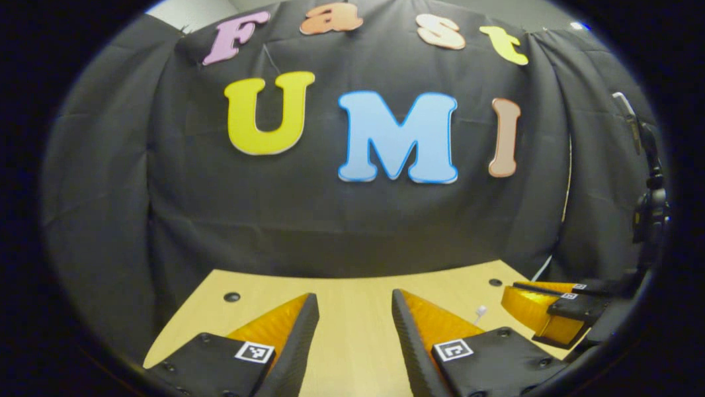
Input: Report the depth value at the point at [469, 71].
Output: It's 19.9 inches away.
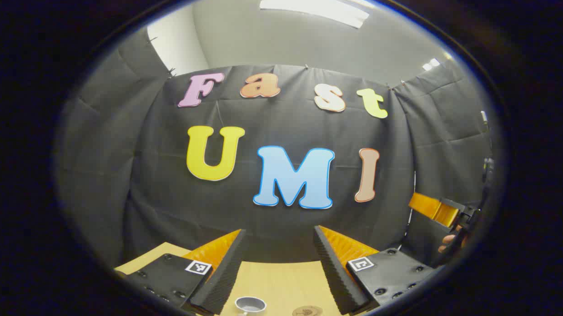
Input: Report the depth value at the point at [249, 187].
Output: It's 29.6 inches away.
